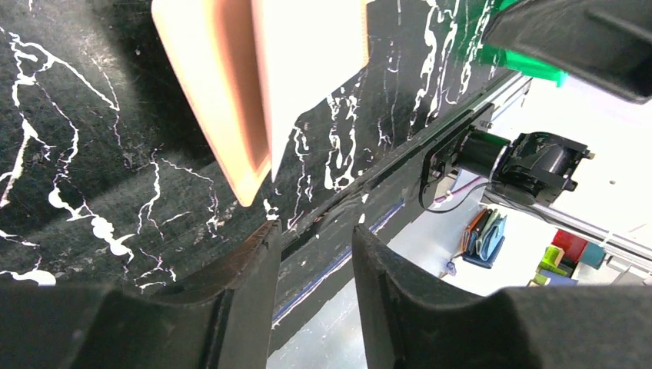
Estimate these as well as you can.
the spot at (256, 349) z distance from camera: 9 cm
the spot at (202, 236) camera depth: 21 cm
nearer item, the spot at (460, 183) vs the spot at (426, 286): the spot at (426, 286)
